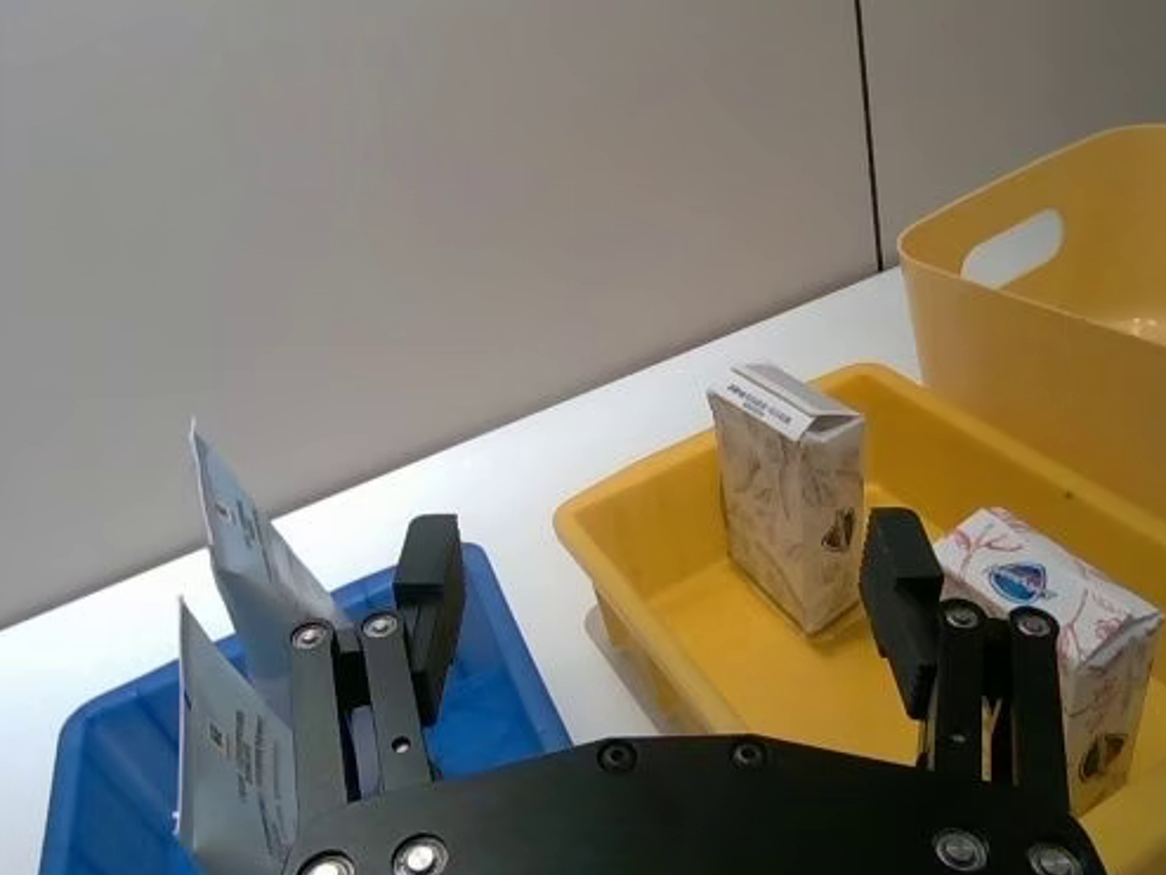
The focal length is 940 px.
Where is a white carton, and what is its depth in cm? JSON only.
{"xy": [1001, 567], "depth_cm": 29.6}
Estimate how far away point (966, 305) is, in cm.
42.1
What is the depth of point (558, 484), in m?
0.565
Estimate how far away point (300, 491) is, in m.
0.603
